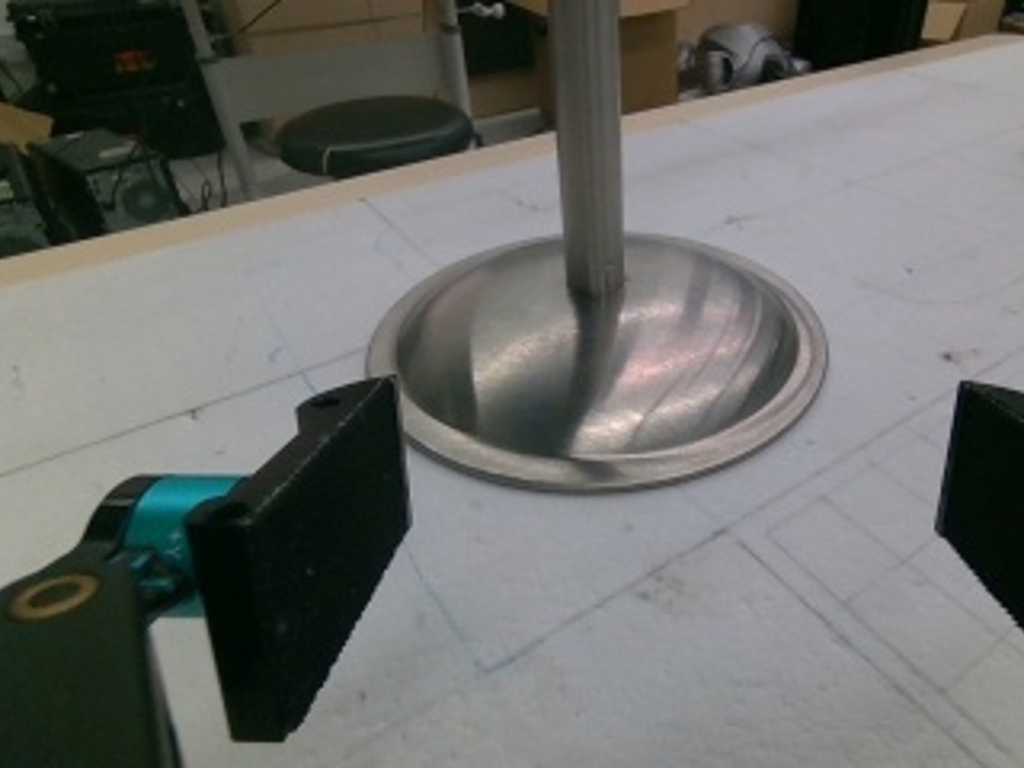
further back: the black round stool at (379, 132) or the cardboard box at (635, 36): The cardboard box.
